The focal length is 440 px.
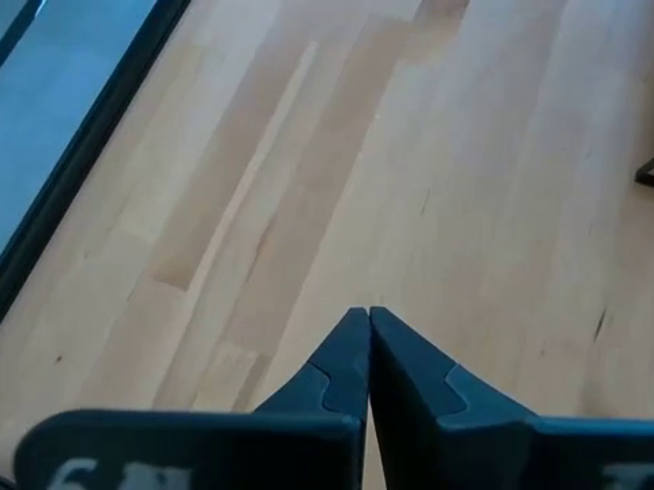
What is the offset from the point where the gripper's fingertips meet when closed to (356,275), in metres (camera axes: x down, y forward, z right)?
(0.006, 0.273, 0.016)

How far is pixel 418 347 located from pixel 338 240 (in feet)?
1.028

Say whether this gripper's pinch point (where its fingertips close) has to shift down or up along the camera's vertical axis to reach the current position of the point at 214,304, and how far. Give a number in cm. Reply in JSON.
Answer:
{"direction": "down", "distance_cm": 3.1}

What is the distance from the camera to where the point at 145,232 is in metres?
0.408

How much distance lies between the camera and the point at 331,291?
37.9cm

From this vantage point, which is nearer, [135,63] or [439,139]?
[439,139]

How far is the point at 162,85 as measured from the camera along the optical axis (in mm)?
458

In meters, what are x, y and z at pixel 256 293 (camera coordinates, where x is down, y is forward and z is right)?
(0.042, 0.383, -0.061)

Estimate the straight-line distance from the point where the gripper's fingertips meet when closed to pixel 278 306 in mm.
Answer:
275

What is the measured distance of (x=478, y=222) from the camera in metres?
0.390

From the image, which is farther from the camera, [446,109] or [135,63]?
[135,63]

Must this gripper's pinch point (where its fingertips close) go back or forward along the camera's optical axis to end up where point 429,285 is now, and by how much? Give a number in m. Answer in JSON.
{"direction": "forward", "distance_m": 0.266}

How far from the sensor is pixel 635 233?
1.238 ft

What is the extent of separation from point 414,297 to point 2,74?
1.850 metres

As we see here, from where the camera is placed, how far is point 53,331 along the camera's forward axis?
383 mm

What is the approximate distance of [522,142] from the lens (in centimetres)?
41.1

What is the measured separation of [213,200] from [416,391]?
37.3 centimetres

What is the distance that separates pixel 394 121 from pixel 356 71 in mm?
70

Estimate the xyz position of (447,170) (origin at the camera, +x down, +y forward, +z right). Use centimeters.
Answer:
(-6.8, 40.7, 11.1)

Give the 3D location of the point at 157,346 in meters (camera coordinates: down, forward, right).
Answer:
(0.087, 0.374, -0.145)

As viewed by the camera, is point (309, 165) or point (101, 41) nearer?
point (309, 165)

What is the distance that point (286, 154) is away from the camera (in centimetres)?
42.4

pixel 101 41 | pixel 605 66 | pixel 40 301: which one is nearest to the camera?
pixel 40 301

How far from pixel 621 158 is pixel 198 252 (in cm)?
39.4

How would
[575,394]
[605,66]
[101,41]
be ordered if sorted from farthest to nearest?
[101,41], [605,66], [575,394]

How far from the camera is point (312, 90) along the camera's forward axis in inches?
17.50

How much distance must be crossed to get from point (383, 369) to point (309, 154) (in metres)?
0.356
